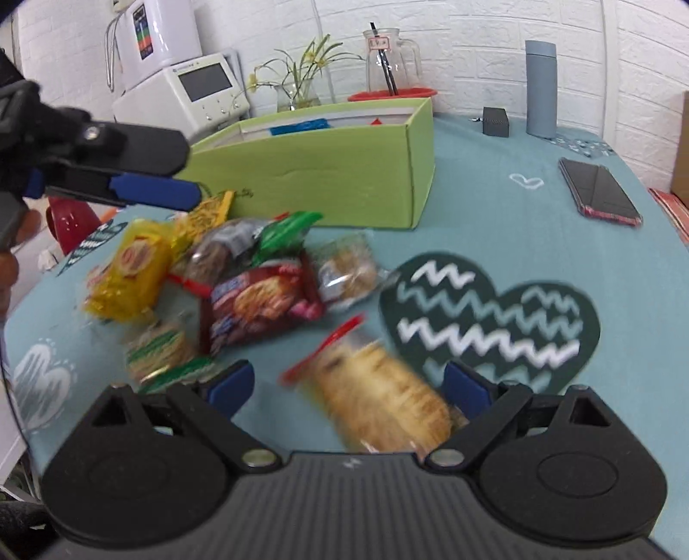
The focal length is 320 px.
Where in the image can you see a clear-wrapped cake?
(349, 271)

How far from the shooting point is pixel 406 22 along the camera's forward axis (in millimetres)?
536

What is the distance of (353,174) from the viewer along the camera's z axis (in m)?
0.248

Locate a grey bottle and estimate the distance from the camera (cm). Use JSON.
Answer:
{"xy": [541, 88], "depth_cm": 41.3}

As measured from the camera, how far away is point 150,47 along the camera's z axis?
0.570 metres

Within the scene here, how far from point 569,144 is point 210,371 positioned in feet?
2.038

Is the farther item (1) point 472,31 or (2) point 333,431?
(1) point 472,31

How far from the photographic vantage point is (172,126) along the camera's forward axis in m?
0.711

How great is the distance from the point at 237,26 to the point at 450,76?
64.3 cm

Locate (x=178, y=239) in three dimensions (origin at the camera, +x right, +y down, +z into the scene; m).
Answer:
(-0.160, -0.043, 0.258)

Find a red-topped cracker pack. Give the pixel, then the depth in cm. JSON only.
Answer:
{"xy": [378, 400], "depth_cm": 13.1}

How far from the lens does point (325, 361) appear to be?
0.500 feet

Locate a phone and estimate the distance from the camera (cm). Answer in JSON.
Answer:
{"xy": [599, 195], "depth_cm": 26.9}

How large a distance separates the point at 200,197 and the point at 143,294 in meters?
0.099

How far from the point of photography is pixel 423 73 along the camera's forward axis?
0.611 metres

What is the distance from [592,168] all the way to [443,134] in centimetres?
26.1

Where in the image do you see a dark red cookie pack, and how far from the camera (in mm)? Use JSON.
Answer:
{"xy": [262, 305], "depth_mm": 189}

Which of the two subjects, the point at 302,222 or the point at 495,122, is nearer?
the point at 302,222

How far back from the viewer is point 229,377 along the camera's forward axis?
0.103 metres

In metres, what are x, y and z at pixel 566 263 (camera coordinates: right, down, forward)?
(0.162, -0.018, 0.209)

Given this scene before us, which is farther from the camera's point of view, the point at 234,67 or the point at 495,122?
the point at 234,67

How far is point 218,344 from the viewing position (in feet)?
0.604

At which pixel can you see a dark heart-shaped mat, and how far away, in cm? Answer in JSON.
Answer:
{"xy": [496, 310], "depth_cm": 18.8}
